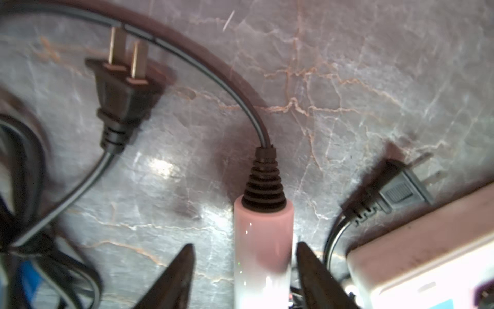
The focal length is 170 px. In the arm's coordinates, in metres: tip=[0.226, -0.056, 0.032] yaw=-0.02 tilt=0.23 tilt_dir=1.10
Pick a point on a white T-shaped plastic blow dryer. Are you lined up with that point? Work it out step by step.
White T-shaped plastic blow dryer: at (263, 235)
Going straight down, the gripper lands at: (245, 251)
Error right in the image ≈ 0.009 m
Error up in the image ≈ 0.015 m
Image right, in the arm's axes = (cos(yaw), sin(yaw)) = (cos(-0.02), sin(-0.02)) = (1.000, -0.020)
Image up, in the arm's axes = (-sin(yaw), cos(yaw)) = (0.020, 1.000)
Move = error right · image right + error up · image up = 0.009 · (1.000, -0.020) + 0.015 · (0.020, 1.000) = (0.009, 0.015) m
New position = tip + move = (0.226, -0.056) + (0.009, 0.015) = (0.235, -0.041) m
Distance to move = √(0.009² + 0.015²) = 0.017 m
Lined up (within 0.02 m)? 0.017 < 0.02, so yes
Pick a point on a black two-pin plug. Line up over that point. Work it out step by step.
Black two-pin plug: at (120, 88)
Going straight down, the gripper lands at: (245, 251)
Error right in the image ≈ -0.054 m
Error up in the image ≈ 0.080 m
Image right, in the arm's axes = (cos(yaw), sin(yaw)) = (cos(-0.02), sin(-0.02)) = (1.000, -0.020)
Image up, in the arm's axes = (-sin(yaw), cos(yaw)) = (0.020, 1.000)
Move = error right · image right + error up · image up = -0.054 · (1.000, -0.020) + 0.080 · (0.020, 1.000) = (-0.052, 0.081) m
New position = tip + move = (0.226, -0.056) + (-0.052, 0.081) = (0.174, 0.025) m
Distance to move = √((-0.052)² + 0.081²) = 0.096 m
Lined up already (within 0.02 m)? 0.096 ≥ 0.02, so no
